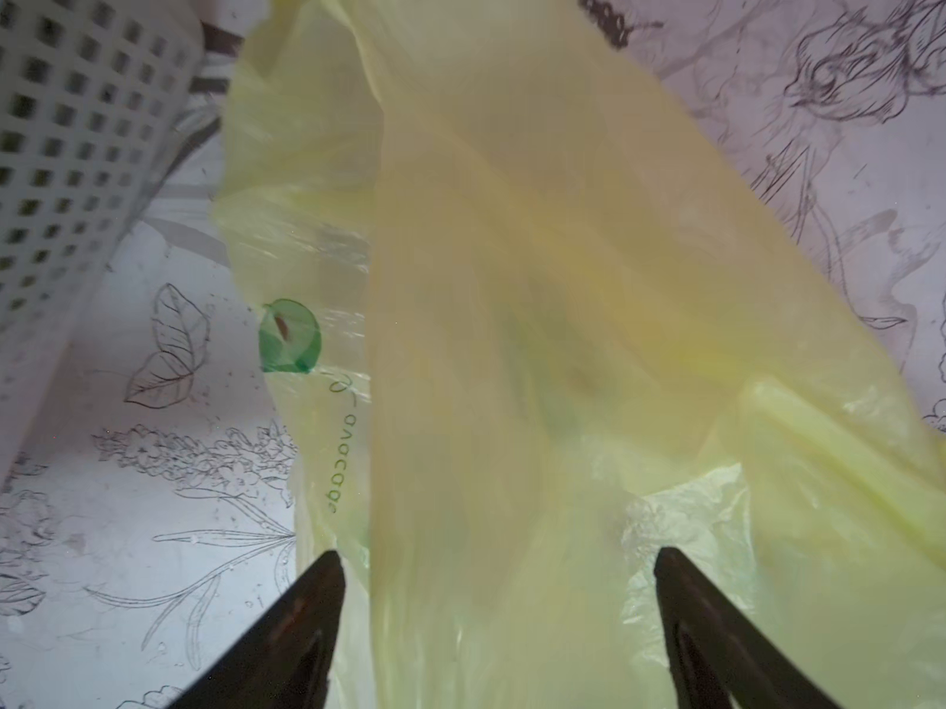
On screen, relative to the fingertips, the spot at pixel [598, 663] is lower.
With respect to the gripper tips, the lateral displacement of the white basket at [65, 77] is 14 centimeters to the left.
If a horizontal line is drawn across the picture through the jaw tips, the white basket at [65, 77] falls above it.
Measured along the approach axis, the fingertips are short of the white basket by 8 centimeters.
